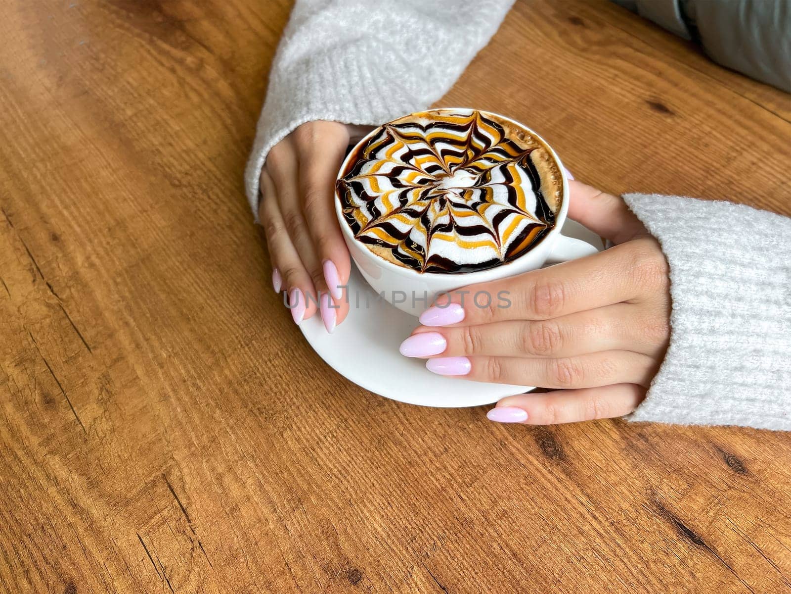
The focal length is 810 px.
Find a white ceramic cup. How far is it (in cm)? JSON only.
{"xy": [437, 283], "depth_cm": 36.9}
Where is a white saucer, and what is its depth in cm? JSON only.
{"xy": [383, 356], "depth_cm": 40.8}
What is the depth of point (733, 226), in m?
0.401
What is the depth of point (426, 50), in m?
0.548
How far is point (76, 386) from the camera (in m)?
0.422
